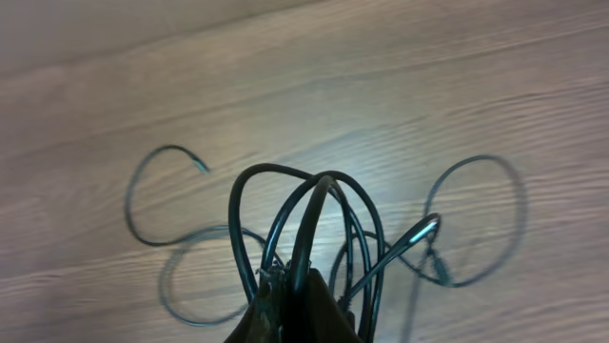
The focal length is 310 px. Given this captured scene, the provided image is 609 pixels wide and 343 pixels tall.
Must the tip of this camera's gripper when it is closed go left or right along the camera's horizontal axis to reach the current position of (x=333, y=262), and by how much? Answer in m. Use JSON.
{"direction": "right", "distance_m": 0.045}

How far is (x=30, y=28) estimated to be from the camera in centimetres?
49.7

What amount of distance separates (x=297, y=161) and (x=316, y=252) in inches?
5.45

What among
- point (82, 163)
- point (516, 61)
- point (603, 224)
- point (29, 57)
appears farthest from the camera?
point (29, 57)

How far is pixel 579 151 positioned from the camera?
1.416 feet

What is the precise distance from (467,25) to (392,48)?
128 mm

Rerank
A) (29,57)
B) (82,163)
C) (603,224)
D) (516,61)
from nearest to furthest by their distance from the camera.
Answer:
1. (603,224)
2. (516,61)
3. (82,163)
4. (29,57)

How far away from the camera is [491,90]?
468 mm

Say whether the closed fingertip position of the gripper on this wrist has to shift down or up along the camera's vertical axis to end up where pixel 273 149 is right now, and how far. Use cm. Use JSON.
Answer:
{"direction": "up", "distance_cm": 6.7}

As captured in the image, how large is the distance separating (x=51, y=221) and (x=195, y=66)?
0.35 m

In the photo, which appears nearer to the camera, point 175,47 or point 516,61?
point 516,61

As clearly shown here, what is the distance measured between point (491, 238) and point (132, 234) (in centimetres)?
52.3

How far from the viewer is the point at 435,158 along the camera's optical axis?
1.483 feet

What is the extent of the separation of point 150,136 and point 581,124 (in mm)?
661

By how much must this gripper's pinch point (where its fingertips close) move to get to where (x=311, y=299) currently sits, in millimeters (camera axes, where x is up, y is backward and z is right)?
(5, 24, 2)

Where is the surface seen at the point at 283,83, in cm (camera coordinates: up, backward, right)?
(14.3, -51.2, -3.1)

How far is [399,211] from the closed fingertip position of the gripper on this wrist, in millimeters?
372

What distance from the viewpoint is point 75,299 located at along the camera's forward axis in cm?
46.0

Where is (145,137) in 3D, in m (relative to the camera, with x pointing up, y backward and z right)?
(0.054, -0.516, -0.263)

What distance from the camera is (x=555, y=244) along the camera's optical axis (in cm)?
40.6

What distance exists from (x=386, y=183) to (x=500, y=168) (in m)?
0.16

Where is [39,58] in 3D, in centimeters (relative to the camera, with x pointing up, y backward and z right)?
(20.4, -56.1, -48.1)

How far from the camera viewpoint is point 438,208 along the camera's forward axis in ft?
1.43

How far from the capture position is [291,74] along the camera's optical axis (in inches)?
20.24

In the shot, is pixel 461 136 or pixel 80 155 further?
pixel 80 155

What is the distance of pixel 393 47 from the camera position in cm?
50.5

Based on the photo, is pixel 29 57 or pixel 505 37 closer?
pixel 505 37
